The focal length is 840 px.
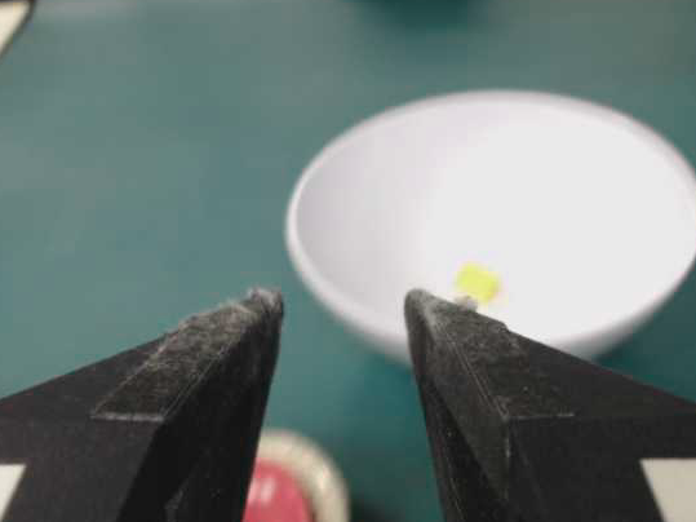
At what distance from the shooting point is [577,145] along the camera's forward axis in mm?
364

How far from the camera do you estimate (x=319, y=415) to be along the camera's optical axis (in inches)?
13.27

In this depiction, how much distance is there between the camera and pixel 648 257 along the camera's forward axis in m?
0.316

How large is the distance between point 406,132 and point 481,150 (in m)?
0.035

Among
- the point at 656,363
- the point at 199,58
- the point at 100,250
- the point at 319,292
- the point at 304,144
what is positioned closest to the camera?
the point at 319,292

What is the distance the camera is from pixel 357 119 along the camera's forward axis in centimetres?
50.6

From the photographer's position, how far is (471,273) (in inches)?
13.97

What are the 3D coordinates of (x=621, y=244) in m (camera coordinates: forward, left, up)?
(0.340, -0.111, 0.007)

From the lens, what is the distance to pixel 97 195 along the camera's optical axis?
0.474m

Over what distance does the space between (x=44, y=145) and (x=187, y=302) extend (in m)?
0.190

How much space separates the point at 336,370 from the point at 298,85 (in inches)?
9.81

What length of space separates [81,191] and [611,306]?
0.303 metres

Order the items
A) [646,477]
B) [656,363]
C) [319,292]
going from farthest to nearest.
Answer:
[656,363] → [319,292] → [646,477]

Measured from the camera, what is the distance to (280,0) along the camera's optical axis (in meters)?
0.646

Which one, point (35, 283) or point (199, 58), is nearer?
point (35, 283)

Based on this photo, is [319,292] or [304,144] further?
[304,144]

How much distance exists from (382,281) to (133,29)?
37.4cm

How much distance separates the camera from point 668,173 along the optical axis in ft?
1.048

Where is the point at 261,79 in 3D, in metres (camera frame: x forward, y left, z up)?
(0.556, 0.057, 0.119)

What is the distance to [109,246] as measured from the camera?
438 millimetres

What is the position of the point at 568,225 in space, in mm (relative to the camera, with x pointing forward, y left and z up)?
(369, -97, 16)

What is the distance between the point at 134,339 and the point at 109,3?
15.31 inches

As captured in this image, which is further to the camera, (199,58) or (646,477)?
(199,58)
